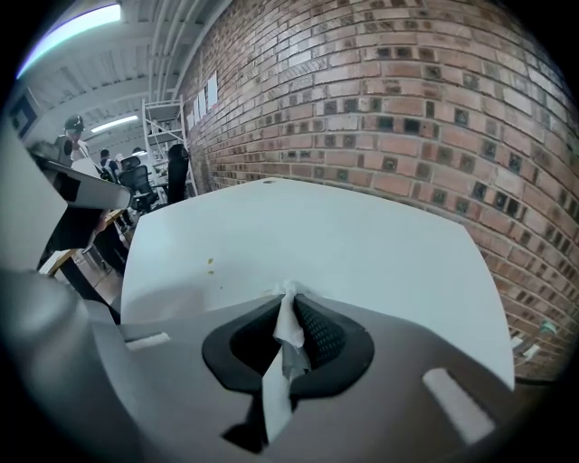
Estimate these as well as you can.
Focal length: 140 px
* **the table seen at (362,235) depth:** 211 millimeters
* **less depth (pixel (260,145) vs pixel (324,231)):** pixel (324,231)
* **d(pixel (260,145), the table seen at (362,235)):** 708 millimeters
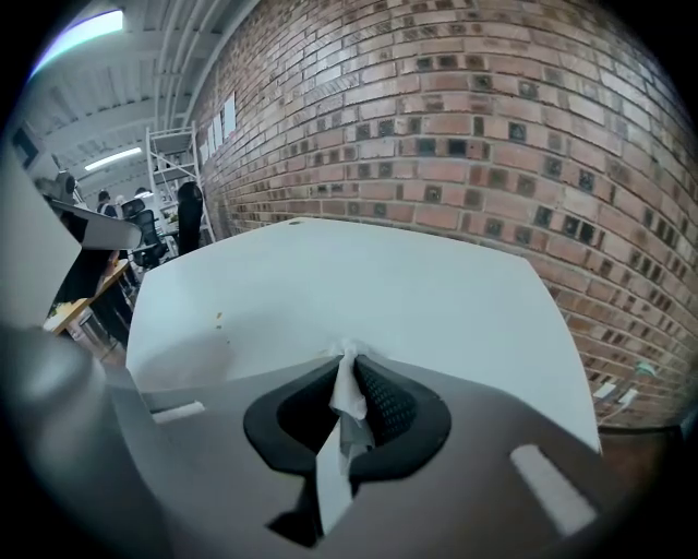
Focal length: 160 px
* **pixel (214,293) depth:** 203 millimeters
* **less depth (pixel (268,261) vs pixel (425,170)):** pixel (268,261)
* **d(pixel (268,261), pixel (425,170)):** 428 millimeters
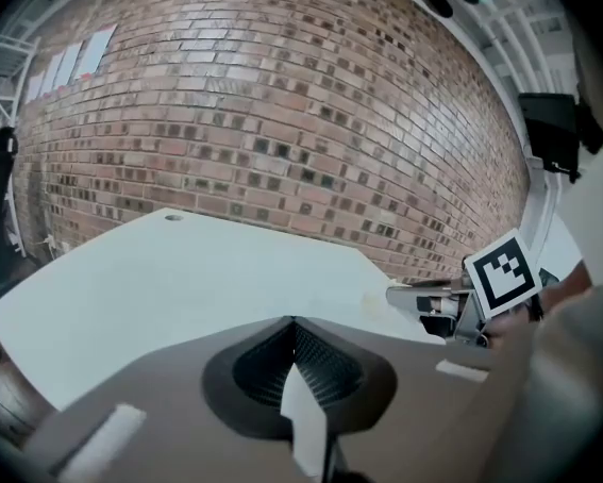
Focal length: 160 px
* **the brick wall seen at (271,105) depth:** 435 millimeters
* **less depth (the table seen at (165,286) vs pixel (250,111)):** the table seen at (165,286)
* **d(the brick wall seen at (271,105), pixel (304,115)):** 118 millimeters
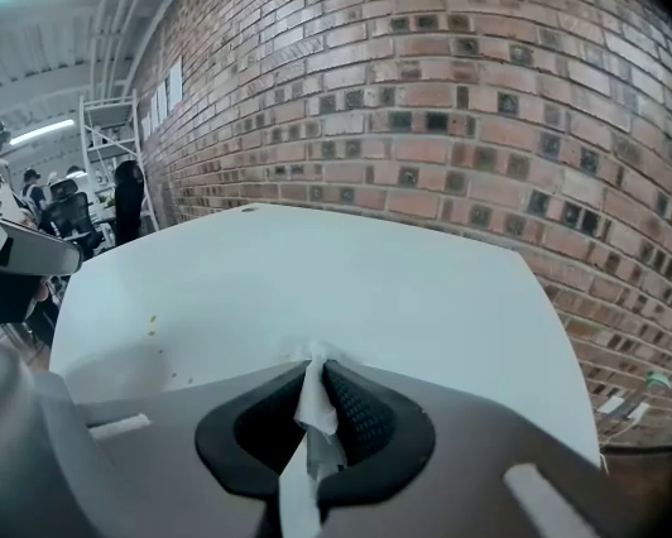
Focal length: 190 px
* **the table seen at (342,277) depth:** 227 millimeters
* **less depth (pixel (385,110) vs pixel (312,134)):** pixel (385,110)
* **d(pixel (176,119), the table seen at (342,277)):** 1405 millimeters
